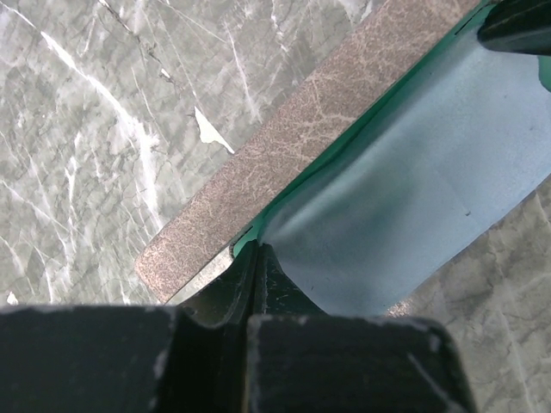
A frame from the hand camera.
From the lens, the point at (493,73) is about 12.6 cm away.
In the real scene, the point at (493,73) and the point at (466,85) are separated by 1.0 cm, point to point.
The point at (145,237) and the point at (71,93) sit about 9.8 cm from each other.
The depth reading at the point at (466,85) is 12.8 cm.
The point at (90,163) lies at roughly 20.1 cm from the camera.
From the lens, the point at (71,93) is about 20.1 cm away.
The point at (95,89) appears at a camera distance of 19.7 cm.
